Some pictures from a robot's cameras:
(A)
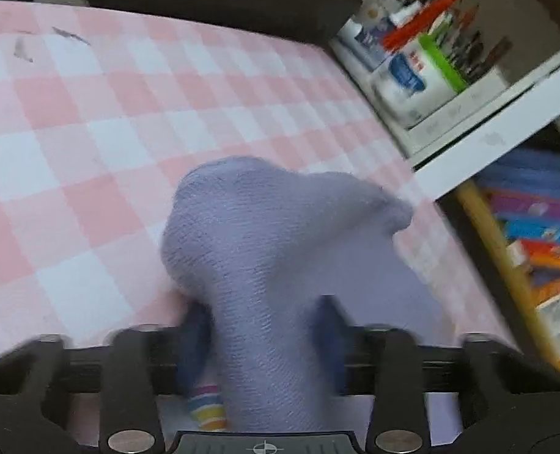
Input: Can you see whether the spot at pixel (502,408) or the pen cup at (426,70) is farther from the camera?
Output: the pen cup at (426,70)
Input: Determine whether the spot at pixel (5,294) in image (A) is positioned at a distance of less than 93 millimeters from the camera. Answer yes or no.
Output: no
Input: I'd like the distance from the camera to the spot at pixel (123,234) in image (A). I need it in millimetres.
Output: 163 millimeters
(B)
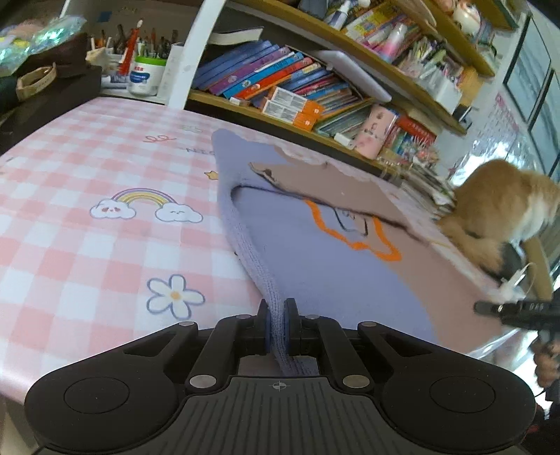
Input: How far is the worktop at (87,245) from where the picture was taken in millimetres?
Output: 153 millimeters
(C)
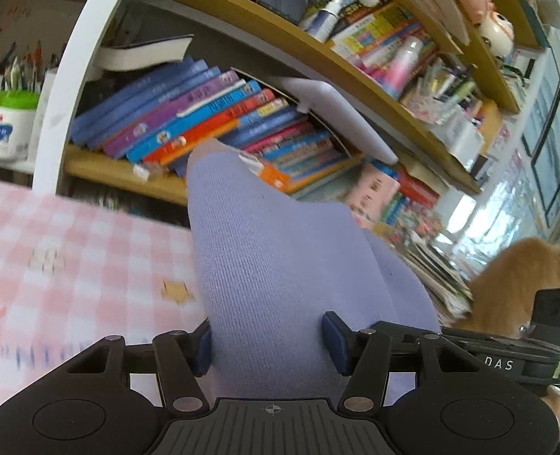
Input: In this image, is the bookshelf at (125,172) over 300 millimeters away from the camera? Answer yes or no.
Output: yes
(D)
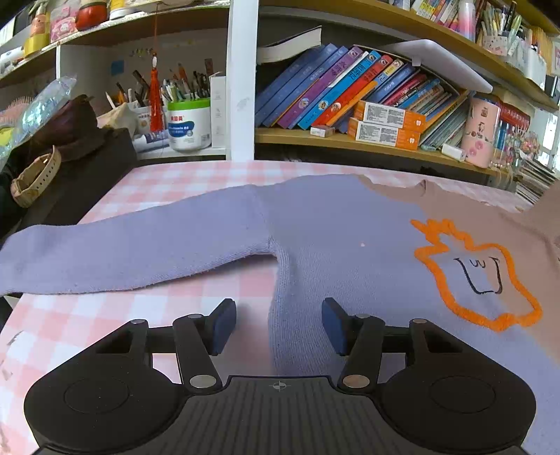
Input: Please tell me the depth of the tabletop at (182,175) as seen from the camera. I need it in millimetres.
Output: 362 millimeters
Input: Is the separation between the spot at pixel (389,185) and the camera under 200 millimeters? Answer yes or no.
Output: no
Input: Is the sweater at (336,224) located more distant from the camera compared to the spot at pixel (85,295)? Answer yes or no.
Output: yes
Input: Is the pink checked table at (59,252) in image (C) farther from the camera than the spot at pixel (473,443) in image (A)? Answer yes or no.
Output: yes
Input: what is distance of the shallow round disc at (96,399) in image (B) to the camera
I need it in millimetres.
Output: 42 millimeters
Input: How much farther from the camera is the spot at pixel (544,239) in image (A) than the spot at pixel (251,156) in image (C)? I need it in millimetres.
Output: 71 millimeters
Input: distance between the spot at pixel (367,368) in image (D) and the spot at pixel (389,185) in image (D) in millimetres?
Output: 369 millimeters
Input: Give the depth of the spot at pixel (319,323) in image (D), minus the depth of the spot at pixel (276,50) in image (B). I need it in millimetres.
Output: -394 millimeters
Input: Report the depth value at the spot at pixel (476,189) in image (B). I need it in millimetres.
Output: 585 millimeters
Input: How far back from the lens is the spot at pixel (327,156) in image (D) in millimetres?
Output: 480 millimeters
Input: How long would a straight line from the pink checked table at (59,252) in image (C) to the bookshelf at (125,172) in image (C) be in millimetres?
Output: 175 millimeters
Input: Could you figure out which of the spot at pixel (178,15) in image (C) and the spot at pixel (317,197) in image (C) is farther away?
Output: the spot at pixel (317,197) in image (C)
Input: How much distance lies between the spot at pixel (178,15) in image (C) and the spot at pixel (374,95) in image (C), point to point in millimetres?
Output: 361 millimeters
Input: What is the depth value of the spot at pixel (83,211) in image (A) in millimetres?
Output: 153 millimeters
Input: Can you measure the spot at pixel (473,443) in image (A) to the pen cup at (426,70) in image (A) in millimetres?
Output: 528 millimeters
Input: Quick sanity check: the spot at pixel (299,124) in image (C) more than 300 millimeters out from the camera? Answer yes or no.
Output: yes
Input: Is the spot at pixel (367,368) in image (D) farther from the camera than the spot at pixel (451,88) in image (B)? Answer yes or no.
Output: no
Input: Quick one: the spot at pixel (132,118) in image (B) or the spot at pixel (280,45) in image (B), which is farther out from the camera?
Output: the spot at pixel (280,45) in image (B)
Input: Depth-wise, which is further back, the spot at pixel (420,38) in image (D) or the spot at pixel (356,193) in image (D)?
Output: the spot at pixel (420,38) in image (D)
